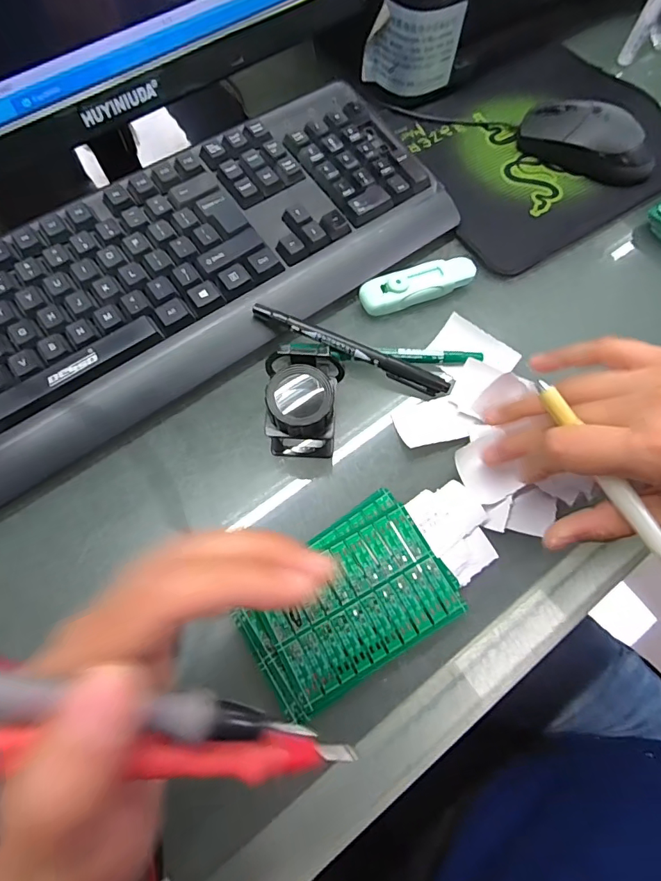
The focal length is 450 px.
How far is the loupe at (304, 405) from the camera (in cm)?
27.6
